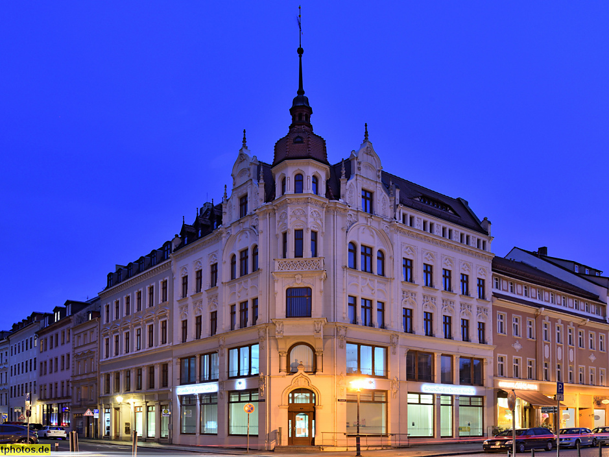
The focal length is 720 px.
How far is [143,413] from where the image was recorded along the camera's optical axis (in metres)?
58.9

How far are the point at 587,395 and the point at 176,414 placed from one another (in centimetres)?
3631

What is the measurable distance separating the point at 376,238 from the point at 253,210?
820 centimetres

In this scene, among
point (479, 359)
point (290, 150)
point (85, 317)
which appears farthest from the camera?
point (85, 317)

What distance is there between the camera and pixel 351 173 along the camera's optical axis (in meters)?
46.8

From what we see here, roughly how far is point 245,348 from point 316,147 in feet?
44.5

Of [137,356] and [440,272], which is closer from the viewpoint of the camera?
[440,272]

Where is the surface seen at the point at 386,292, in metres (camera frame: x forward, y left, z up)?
(46.77, -5.32, -4.16)

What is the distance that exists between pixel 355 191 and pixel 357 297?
6868mm

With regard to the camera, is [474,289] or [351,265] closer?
[351,265]

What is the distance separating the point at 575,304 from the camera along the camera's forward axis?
6631 centimetres

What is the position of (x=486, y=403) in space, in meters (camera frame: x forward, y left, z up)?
(52.68, -13.34, -12.83)

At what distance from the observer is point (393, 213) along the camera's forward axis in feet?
158

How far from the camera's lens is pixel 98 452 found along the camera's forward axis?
37.9m

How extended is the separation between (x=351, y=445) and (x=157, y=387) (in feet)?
66.3

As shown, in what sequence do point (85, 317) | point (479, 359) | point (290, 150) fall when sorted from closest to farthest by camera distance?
point (290, 150), point (479, 359), point (85, 317)

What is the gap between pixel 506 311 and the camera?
186 ft

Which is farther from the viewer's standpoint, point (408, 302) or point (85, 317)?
point (85, 317)

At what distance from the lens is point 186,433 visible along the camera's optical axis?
51316 mm

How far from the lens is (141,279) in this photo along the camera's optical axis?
6283cm

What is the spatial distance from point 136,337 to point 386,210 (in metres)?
26.7

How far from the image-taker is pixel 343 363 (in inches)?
1679

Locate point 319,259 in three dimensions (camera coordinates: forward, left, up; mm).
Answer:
(43182, -897, -1851)
